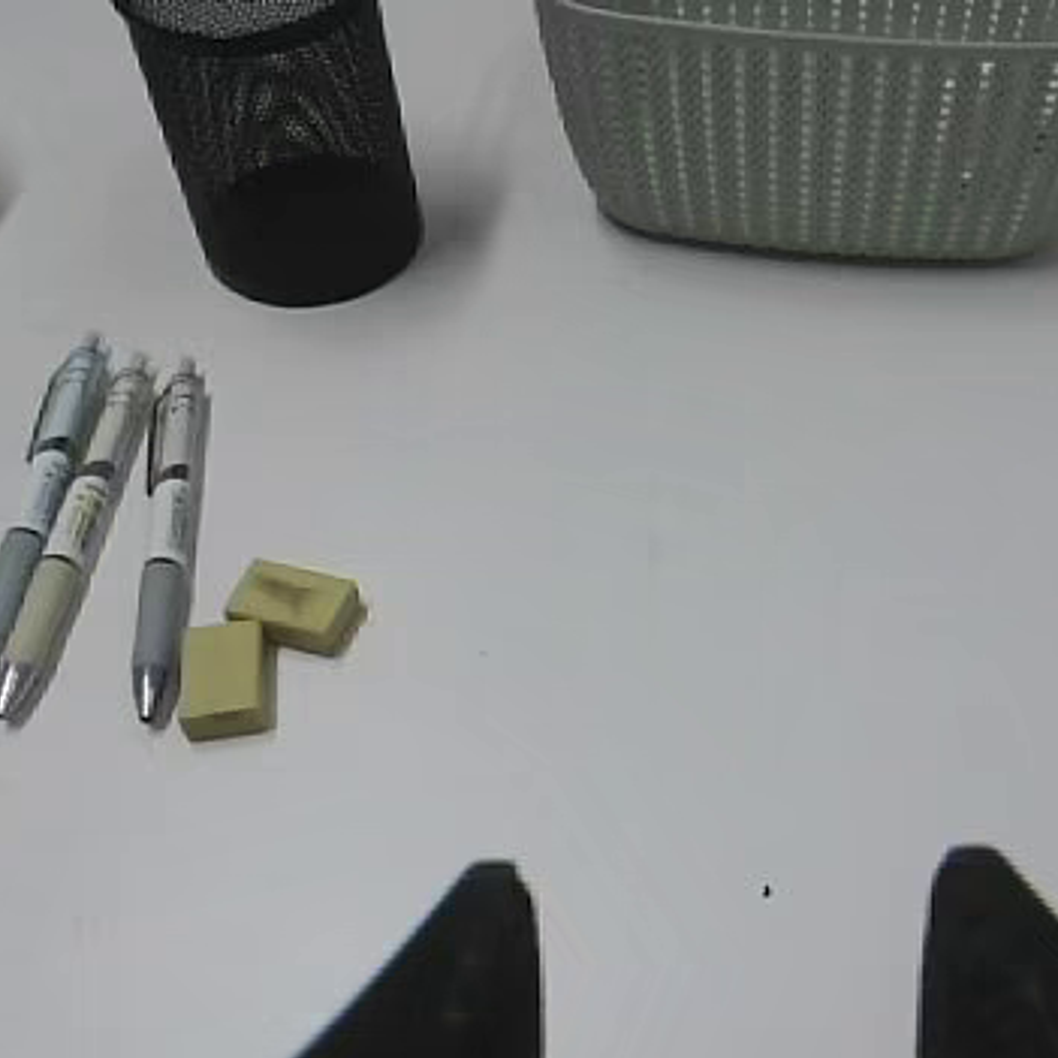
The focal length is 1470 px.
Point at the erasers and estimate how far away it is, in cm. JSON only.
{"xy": [227, 679], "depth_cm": 38.2}
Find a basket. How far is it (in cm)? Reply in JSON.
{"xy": [839, 125], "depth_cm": 45.2}
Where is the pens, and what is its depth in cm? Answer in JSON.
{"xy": [82, 541], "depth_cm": 42.2}
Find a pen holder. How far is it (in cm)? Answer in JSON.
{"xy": [278, 137], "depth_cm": 44.9}
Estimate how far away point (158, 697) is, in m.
0.39
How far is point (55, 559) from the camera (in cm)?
41.4
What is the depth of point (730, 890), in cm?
35.6
